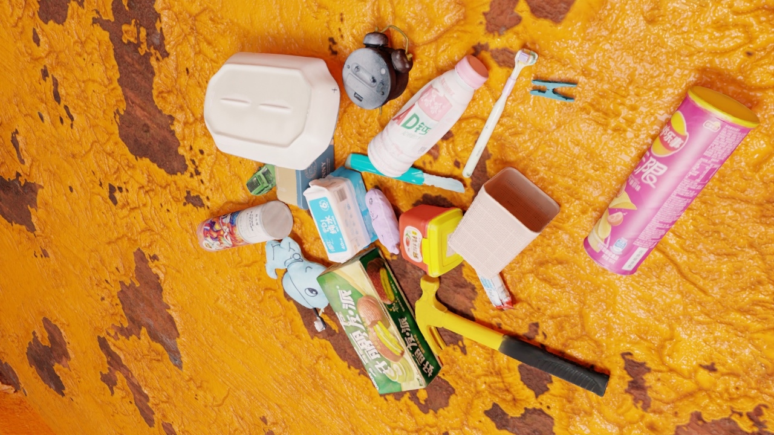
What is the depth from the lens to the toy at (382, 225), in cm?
85.7
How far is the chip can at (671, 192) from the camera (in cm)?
60.3
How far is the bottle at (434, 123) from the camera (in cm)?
74.1
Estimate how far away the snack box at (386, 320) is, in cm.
93.7
